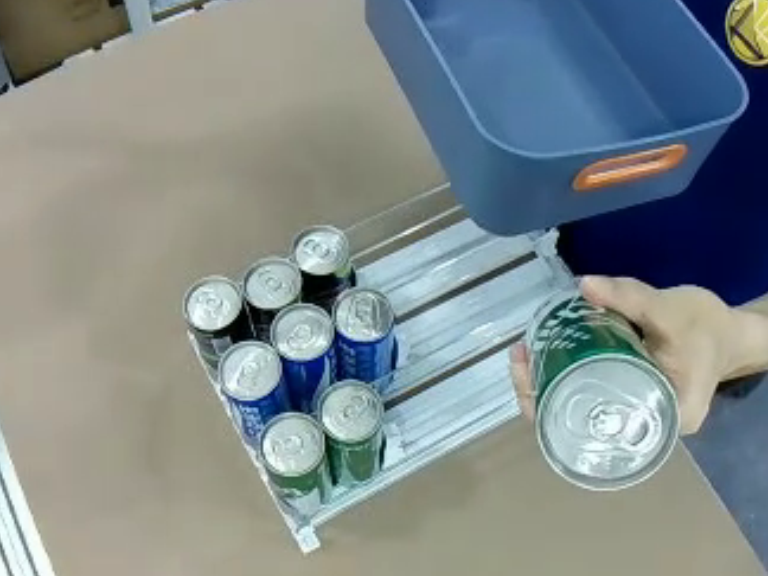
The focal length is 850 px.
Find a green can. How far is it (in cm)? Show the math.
Location: (352, 411)
Endpoints: (325, 438), (383, 426)
Size in the image = √((383 - 325)² + (438 - 426)²) = 59 px
True size ≈ 4.6 cm
Depth = focal length · true size / size in the image = 850 · 4.6 / 59 = 66.3 cm
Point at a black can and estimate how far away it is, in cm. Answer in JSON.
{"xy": [321, 250], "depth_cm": 72.8}
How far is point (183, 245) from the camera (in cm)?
85.4
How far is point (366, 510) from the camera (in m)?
0.77
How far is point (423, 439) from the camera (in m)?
0.80
